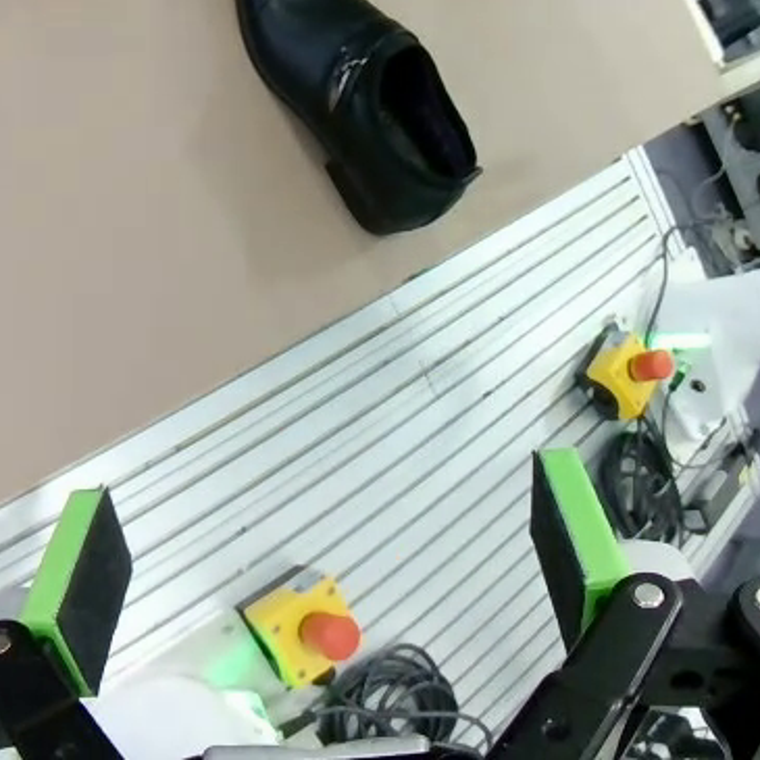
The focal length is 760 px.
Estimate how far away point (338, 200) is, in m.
0.572
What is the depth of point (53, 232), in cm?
45.9
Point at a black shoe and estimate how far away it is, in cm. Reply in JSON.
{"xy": [357, 78], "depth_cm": 50.5}
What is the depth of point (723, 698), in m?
0.090
